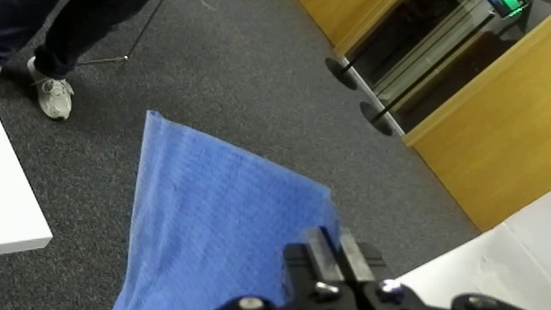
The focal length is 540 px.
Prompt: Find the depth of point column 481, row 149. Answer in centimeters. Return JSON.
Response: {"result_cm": 419.6}

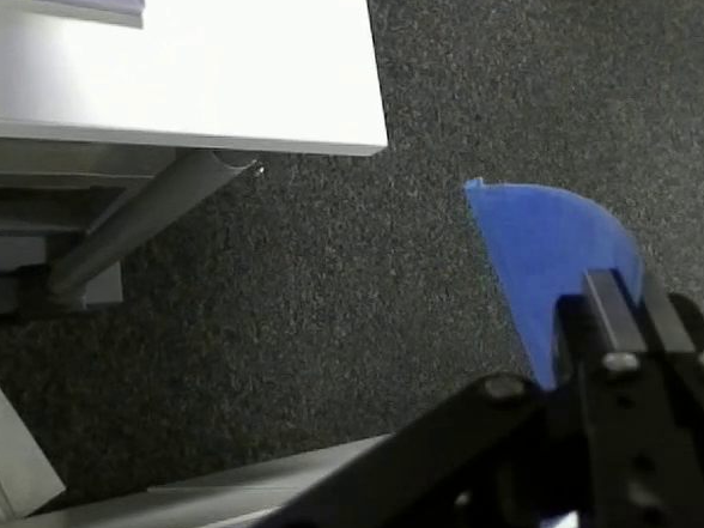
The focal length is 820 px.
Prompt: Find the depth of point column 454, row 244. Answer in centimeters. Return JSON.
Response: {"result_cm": 158.5}

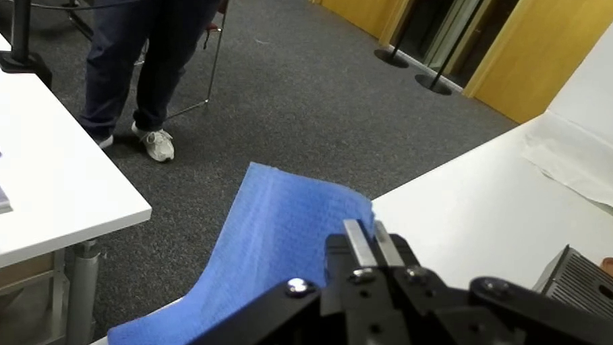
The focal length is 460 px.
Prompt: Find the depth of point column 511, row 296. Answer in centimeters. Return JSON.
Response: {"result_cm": 11.9}

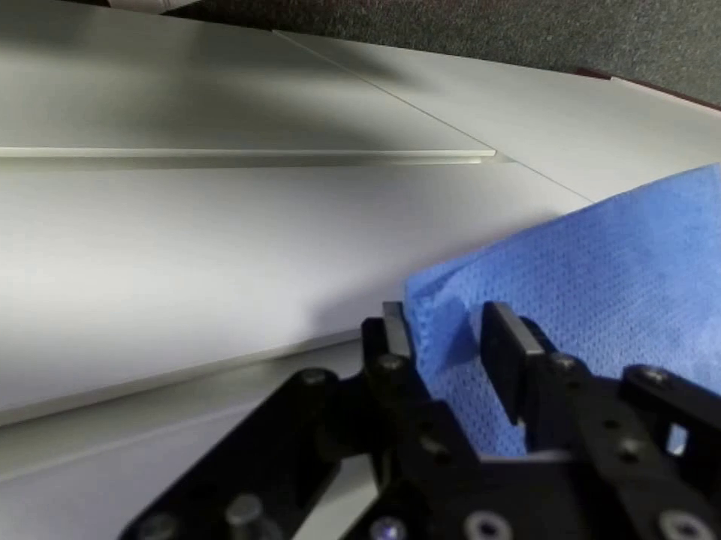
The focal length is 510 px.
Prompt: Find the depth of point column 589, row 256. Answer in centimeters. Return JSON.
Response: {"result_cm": 22.0}

